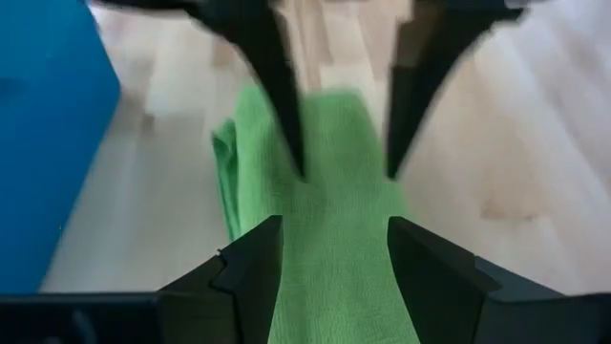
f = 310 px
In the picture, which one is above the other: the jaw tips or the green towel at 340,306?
the jaw tips
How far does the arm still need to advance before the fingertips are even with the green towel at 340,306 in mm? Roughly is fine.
20mm
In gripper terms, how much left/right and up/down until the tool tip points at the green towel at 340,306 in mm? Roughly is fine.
5mm to the right, 53mm down
